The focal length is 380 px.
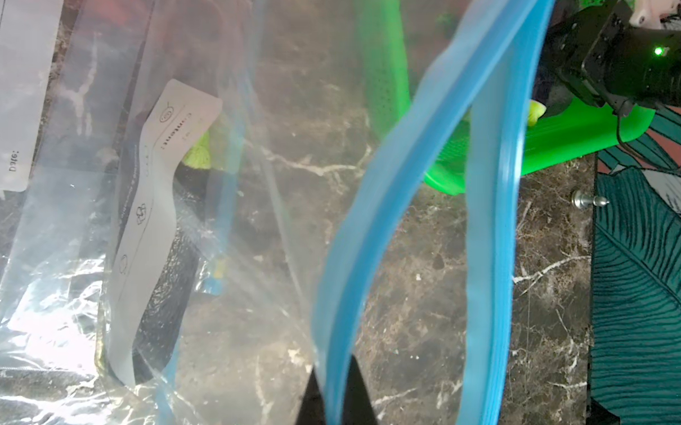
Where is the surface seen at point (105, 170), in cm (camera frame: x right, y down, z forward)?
(-16.8, -2.9, 26.6)

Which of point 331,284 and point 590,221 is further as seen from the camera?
point 590,221

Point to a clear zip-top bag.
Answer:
(330, 68)

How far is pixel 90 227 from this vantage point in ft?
0.876

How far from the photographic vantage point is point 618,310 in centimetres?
61.4

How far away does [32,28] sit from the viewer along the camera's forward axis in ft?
0.769

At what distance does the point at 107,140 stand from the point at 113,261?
82 mm

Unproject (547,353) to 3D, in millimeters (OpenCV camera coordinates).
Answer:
(273, 170, 530)

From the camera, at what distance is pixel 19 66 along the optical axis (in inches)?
9.25

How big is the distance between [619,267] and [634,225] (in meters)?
0.066

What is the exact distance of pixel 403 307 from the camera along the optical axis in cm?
40.8

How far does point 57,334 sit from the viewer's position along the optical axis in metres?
0.267

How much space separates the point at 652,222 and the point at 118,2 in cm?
71.1

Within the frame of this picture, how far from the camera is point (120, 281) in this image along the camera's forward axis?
277 millimetres

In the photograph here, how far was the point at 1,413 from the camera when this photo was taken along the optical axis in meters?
0.259

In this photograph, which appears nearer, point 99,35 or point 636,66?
point 99,35

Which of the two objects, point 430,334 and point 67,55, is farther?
point 430,334

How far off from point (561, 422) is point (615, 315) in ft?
0.603
